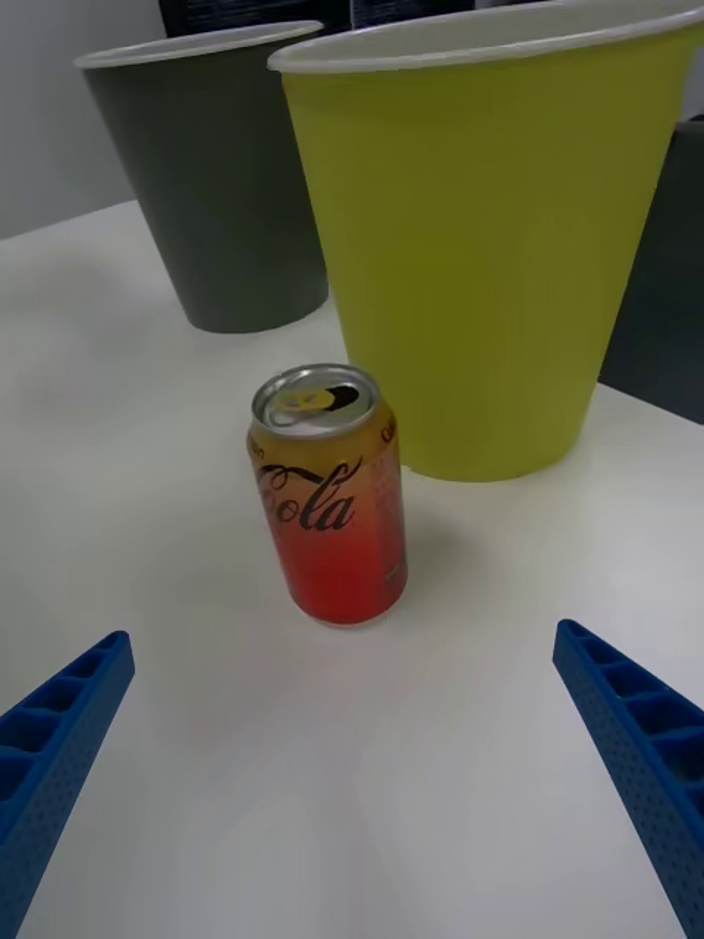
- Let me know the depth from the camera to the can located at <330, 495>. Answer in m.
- 0.244m
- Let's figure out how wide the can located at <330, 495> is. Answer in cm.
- 6.5cm
